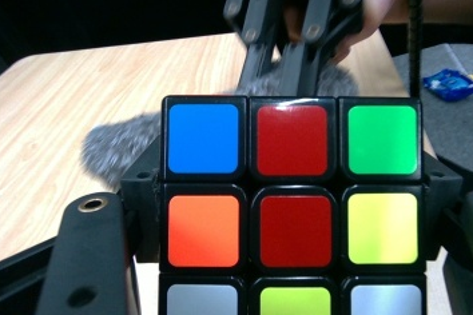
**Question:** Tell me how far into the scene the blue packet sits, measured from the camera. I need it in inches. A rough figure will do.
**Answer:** roughly 49 inches

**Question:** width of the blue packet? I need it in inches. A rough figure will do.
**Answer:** roughly 7 inches

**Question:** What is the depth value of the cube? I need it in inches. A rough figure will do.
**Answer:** roughly 3 inches

